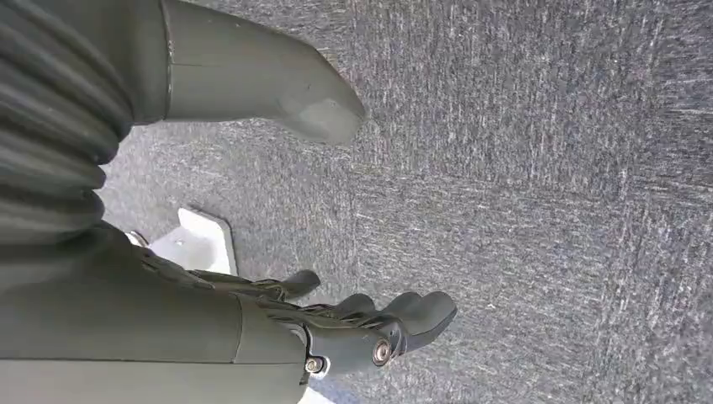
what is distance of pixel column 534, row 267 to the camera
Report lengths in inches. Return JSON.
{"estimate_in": 25.3}
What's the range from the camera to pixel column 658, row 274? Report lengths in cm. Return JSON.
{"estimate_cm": 53.4}
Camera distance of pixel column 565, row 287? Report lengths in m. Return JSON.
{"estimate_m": 0.621}
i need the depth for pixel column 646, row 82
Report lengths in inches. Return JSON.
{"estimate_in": 18.5}
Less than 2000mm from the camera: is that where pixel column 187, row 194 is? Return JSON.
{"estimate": true}
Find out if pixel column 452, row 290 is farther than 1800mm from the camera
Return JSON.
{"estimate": false}
